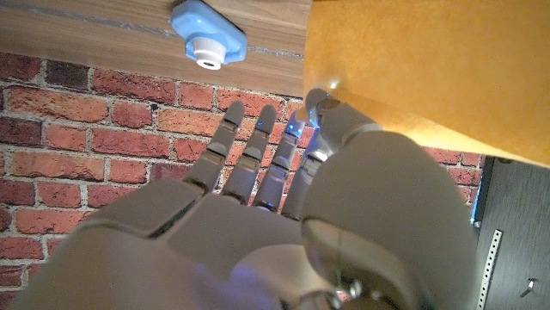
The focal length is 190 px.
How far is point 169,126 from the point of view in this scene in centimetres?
51.5

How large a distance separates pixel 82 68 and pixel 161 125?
205 millimetres

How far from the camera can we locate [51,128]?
0.462 m

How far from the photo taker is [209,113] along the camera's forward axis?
20.83 inches

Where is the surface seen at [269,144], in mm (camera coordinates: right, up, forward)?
(-27, 49, 572)

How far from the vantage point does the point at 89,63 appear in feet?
1.449

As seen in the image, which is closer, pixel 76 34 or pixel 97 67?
pixel 76 34

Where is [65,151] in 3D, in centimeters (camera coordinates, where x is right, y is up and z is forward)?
(-52.9, 2.2, 47.5)

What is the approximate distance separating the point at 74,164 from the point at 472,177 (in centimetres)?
133.6

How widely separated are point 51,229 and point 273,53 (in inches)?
26.91

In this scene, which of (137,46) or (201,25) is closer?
(201,25)

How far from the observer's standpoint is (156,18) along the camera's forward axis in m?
0.233

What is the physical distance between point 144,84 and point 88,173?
256 millimetres

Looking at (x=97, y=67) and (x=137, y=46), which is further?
(x=97, y=67)

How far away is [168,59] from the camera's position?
370mm

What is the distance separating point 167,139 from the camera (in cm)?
51.8

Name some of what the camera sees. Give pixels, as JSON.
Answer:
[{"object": "felt sheet", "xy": [430, 70]}]

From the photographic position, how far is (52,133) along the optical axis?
1.524 feet
